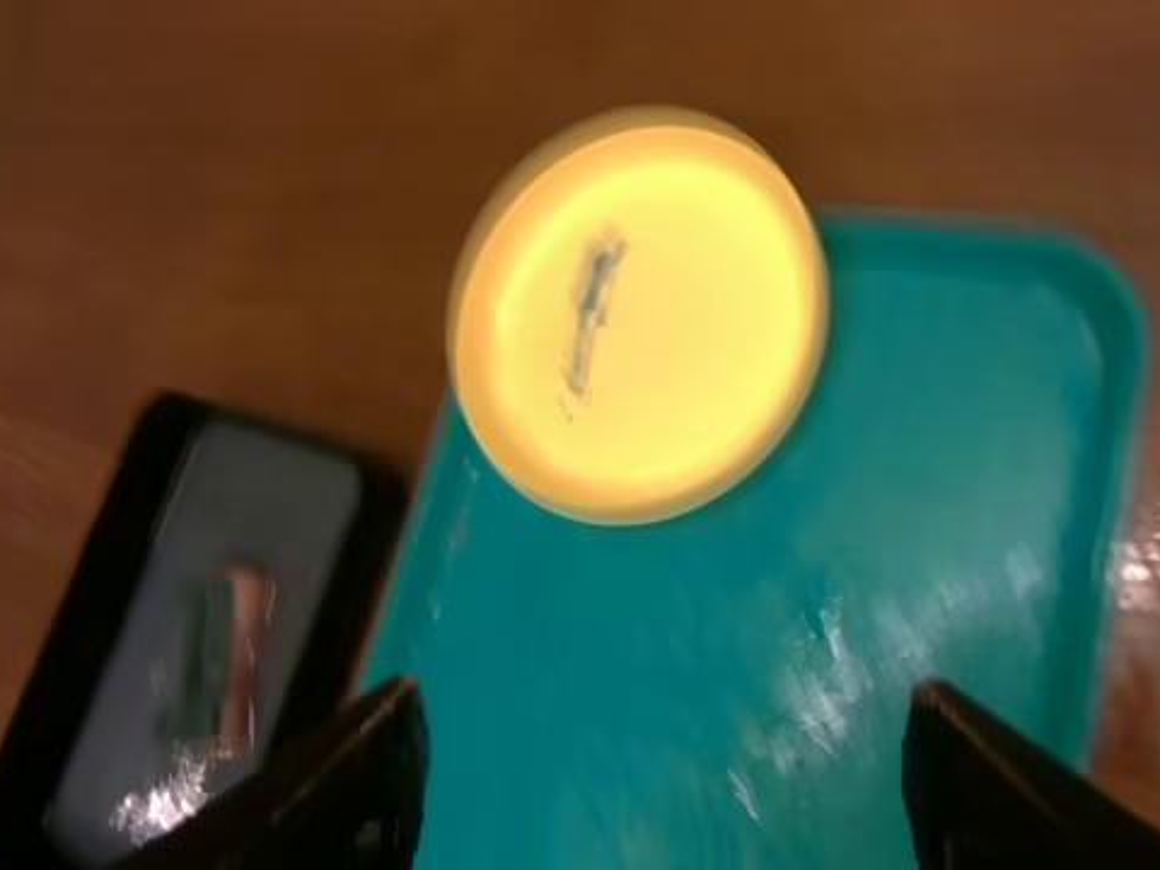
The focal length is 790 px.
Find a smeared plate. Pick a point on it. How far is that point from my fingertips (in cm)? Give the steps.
Where the fingertips would meet: at (660, 720), depth: about 9.5 cm
Smeared plate: at (639, 315), depth: about 37.5 cm
Forward = object depth - fingertip depth = 37.5 - 9.5 = 28.0 cm
Right of the fingertips: about -1.1 cm
Down from the fingertips: about -9.1 cm
Straight-line distance = sqrt(forward^2 + right^2 + down^2) = sqrt(28.0^2 + (-1.1)^2 + (-9.1)^2) = 29.5 cm
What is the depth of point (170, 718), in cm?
42.9
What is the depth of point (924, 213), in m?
0.341
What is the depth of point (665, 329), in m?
0.367
